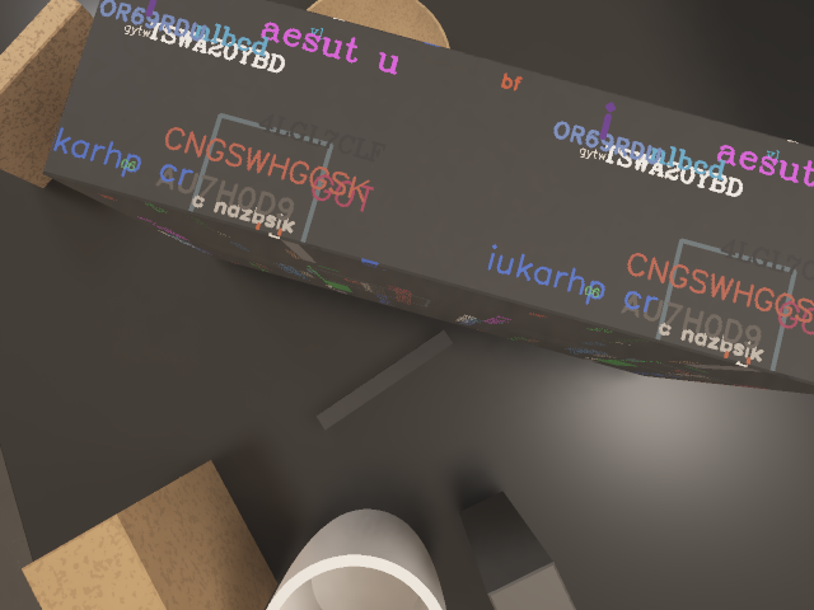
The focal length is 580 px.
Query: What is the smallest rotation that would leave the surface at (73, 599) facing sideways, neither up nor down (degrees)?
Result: 90°.
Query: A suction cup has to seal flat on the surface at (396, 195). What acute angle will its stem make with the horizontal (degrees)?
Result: 90°.
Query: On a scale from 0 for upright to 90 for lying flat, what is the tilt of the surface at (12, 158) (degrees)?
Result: 0°.
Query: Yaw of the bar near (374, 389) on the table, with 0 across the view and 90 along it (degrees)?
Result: 34°.
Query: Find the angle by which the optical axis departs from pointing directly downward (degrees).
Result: 4°.
